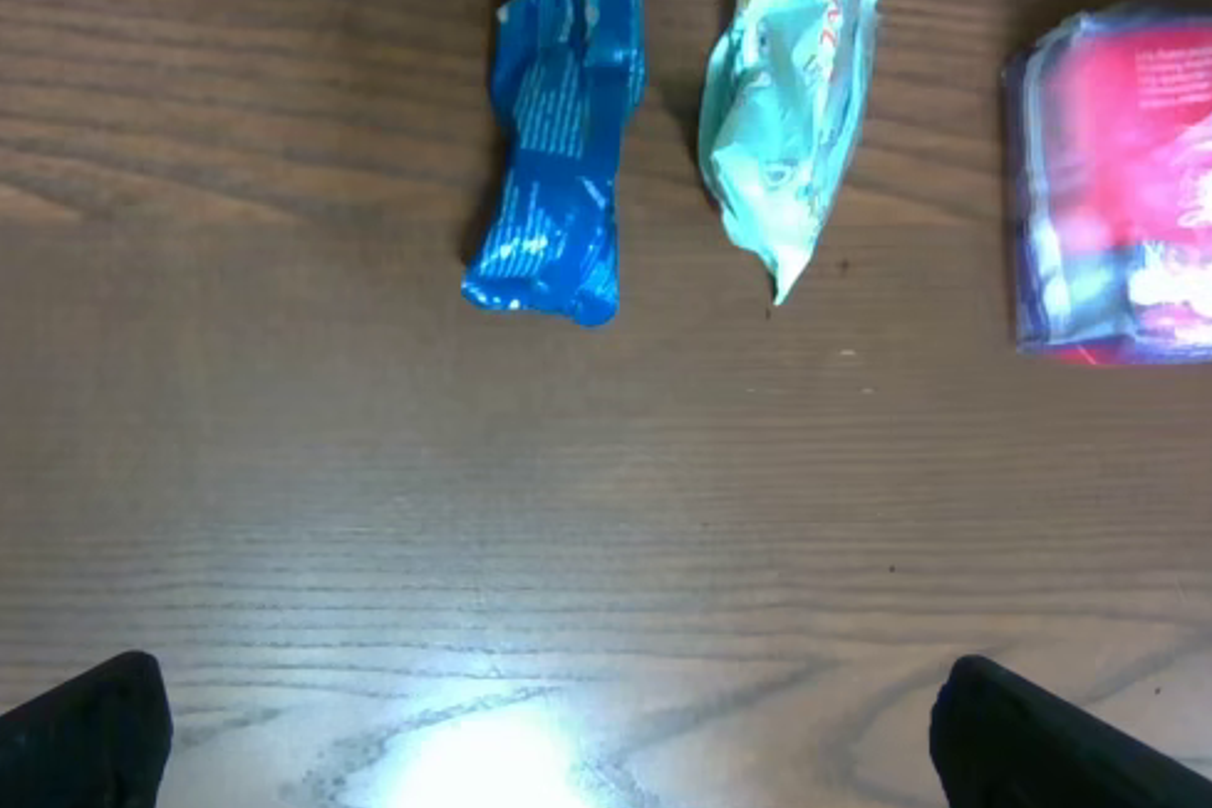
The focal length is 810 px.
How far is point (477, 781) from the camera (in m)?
0.314
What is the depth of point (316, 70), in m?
0.294
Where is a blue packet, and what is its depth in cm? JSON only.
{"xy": [571, 26], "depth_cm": 28.0}
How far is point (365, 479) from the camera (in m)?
0.303
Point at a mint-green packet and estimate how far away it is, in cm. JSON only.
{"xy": [796, 45], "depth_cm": 28.2}
